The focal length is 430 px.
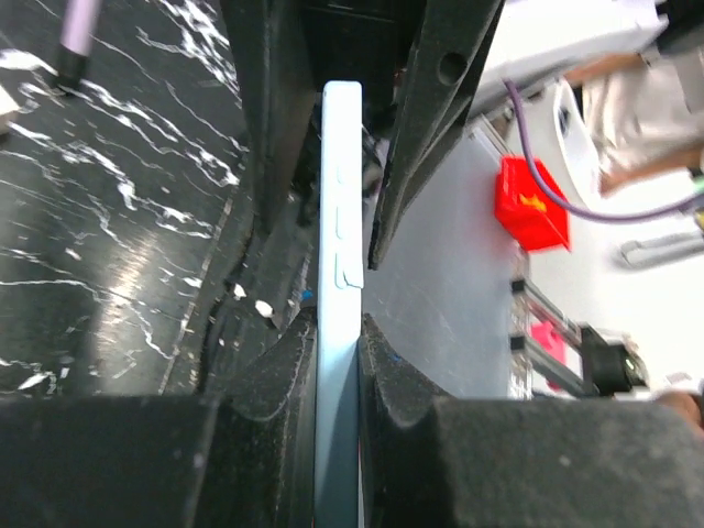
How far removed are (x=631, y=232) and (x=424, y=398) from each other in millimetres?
2535

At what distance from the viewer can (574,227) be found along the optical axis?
7.666 feet

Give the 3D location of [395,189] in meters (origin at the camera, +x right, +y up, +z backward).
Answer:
(0.019, 0.028, -0.157)

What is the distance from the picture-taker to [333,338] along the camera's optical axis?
0.11m

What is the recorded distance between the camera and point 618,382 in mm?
850

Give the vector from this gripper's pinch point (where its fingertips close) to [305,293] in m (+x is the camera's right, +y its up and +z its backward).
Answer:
(-0.036, -0.007, -0.270)

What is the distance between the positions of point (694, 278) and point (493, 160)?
171.1cm

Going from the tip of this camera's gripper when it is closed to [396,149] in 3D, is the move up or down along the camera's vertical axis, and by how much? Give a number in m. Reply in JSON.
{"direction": "up", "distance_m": 0.060}

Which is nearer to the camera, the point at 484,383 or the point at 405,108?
the point at 405,108

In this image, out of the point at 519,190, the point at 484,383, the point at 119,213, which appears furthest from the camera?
the point at 519,190

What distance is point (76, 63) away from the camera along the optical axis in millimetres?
292

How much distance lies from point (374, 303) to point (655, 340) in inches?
78.83

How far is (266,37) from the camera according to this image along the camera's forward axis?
14.3 cm

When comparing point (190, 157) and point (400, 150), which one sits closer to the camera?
point (400, 150)

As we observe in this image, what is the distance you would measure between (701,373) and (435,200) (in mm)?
639

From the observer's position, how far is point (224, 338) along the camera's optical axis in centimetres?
35.8

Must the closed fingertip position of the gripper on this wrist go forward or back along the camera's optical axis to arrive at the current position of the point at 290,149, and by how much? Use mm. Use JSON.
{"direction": "forward", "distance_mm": 33}

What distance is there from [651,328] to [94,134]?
7.595 ft

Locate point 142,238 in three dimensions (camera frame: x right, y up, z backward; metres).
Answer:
(-0.151, 0.022, -0.322)

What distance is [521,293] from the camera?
0.77 m

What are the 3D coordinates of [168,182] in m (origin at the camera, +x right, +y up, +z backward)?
(-0.141, 0.069, -0.347)

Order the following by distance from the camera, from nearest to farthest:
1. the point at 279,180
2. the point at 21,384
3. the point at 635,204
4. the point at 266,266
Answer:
the point at 279,180
the point at 21,384
the point at 266,266
the point at 635,204

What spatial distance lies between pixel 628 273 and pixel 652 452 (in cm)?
247.4

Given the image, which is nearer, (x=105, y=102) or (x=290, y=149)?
(x=290, y=149)

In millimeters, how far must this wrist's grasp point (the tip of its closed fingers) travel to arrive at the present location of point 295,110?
89

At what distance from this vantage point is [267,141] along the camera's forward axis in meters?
0.16

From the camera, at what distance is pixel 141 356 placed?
30.4 centimetres
